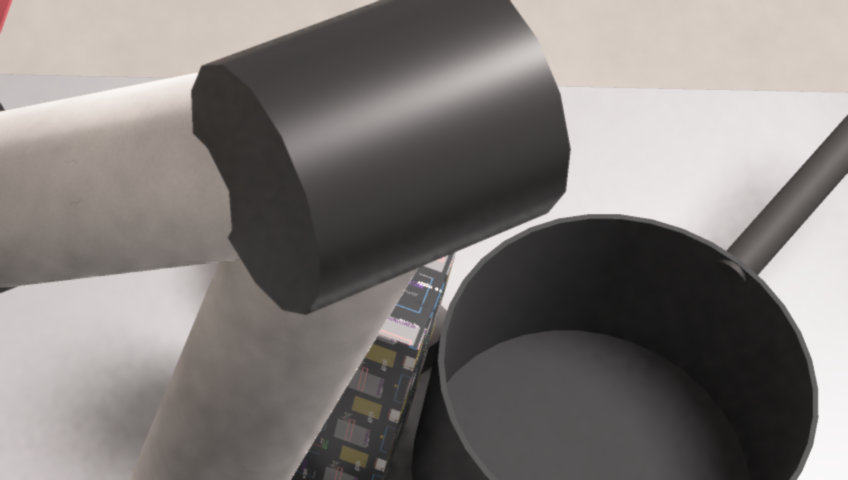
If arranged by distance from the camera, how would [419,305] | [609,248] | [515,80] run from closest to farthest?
1. [515,80]
2. [419,305]
3. [609,248]

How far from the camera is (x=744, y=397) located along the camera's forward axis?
1325 millimetres

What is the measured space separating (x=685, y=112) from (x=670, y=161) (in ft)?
0.132

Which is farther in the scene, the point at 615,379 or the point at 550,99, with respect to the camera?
the point at 615,379

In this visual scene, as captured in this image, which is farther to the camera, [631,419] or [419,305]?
[631,419]

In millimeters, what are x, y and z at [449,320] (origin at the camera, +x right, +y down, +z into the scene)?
(13, 41, 1227)

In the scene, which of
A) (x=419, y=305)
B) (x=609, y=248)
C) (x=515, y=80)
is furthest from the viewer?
(x=609, y=248)

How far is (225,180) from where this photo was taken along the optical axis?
73.0 cm

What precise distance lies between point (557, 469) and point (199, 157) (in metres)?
0.615

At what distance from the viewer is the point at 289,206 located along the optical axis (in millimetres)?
690

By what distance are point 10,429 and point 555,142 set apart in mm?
642

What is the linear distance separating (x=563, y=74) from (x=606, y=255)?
1142 millimetres

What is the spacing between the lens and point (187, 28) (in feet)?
7.854

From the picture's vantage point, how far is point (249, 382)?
0.839 metres

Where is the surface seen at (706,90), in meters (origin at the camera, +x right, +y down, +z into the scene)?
(0.176, -0.093, 1.486)

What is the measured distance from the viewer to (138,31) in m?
2.383

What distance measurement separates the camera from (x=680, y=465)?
132.9 centimetres

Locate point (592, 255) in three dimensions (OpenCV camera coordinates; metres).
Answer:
(0.092, 0.009, 1.305)

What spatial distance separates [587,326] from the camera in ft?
4.475

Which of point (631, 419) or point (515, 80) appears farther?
point (631, 419)

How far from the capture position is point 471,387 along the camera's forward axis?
52.61 inches

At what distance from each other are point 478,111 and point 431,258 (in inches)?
2.04

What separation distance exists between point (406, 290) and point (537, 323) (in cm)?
20.2
